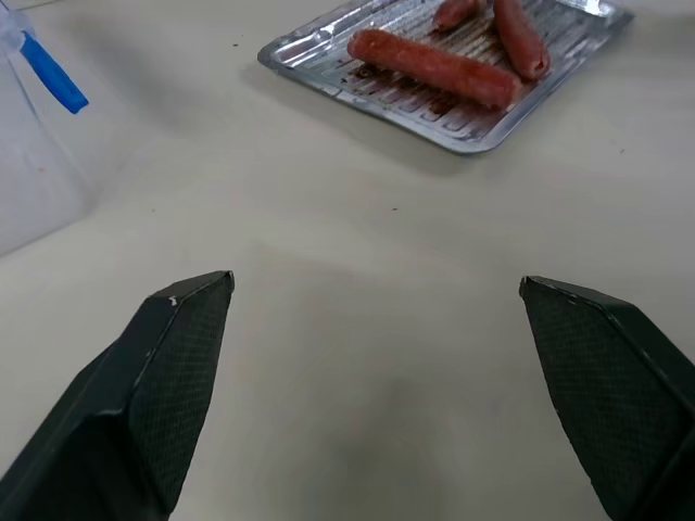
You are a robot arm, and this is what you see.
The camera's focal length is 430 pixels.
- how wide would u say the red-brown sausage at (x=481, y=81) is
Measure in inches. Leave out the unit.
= 0.7
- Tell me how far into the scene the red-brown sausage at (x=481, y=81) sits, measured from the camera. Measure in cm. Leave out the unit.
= 21.0
